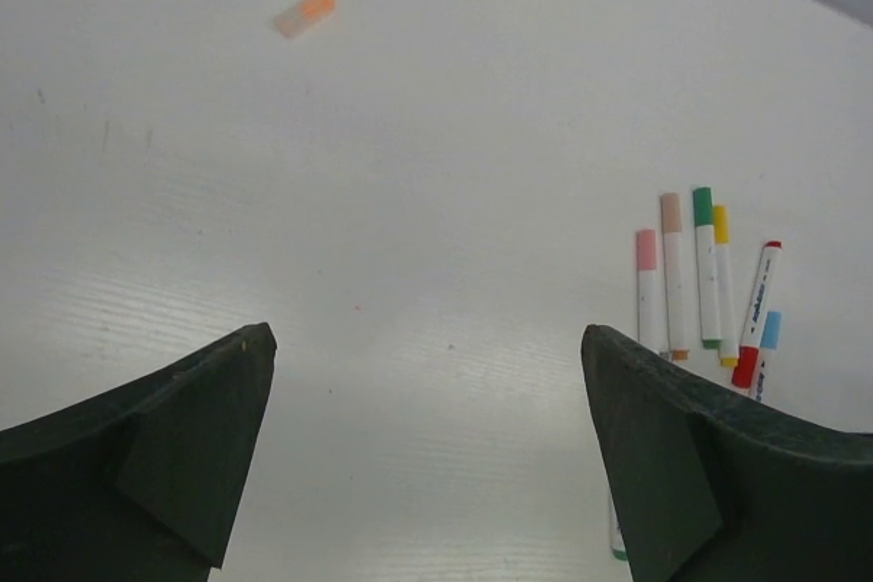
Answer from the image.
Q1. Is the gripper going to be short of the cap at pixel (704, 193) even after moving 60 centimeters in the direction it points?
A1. Nope.

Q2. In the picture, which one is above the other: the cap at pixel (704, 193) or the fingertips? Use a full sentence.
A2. The cap at pixel (704, 193) appears above the fingertips in the picture.

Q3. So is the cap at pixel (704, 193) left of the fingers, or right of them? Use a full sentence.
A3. Aligning the TCP with the cap at pixel (704, 193) requires a shift to the right.

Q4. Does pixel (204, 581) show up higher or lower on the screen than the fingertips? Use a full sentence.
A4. In the photo, pixel (204, 581) appears lower than the fingertips.

